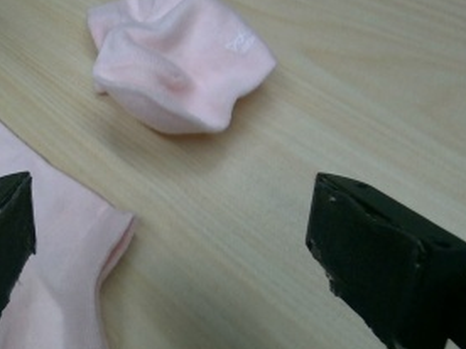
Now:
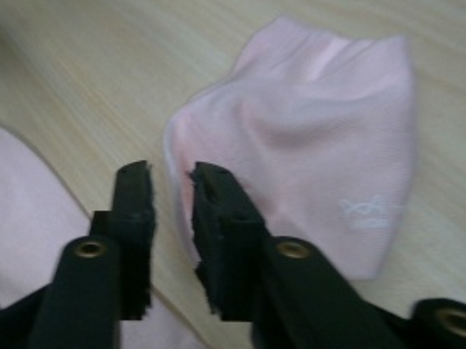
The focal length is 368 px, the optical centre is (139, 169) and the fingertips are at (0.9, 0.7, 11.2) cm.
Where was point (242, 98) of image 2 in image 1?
[126, 31]
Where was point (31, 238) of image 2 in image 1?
out of view
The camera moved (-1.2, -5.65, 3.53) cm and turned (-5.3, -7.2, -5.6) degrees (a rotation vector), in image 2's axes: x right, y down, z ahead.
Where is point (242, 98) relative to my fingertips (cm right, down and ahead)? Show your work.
In image 1: (126, 31)
Lens distortion: small
Without the rotation = (126, 31) rotated by (5.3, 7.2, 5.6) degrees = (189, -9)
Parallax in y = -9 - 98 = -107 px
Pixels from centre = -9 - 169 = -178 px
Depth = (focal length * move down - pixels from centre * move ahead) / parallax = (368 * (-5.65) - (-178) * 3.53) / (-107) = (-2079.2 - (-628.34)) / (-107) = -1450.86 / (-107) = 13.6 cm
Right of the camera = (x - centre x) * depth / focal length = (242 - 139) * 13.6 / 368 = 3.8 cm
Down from the camera = (y - centre y) * depth / focal length = (98 - 169) * 13.6 / 368 = -2.6 cm
Offset = (right, down, depth) - fingertips = (3.8, -2.6, 13.6) - (0.9, 0.7, 11.2) = (2.9, -3.3, 2.4) cm
Between the fingers? no
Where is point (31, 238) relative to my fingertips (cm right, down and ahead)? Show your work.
In image 1: out of view, so can't triangulate
Depth by eye ≈ 15.3 cm
Right of the camera = (x - centre x) * depth / focal length = (31 - 139) * 15.3 / 368 = -4.5 cm
Down from the camera = (y - centre y) * depth / focal length = (238 - 169) * 15.3 / 368 = 2.9 cm
Offset = (right, down, depth) - fingertips = (-4.5, 2.9, 15.3) - (0.9, 0.7, 11.2) = (-5.4, 2.2, 4.1) cm
Between the fingers? no
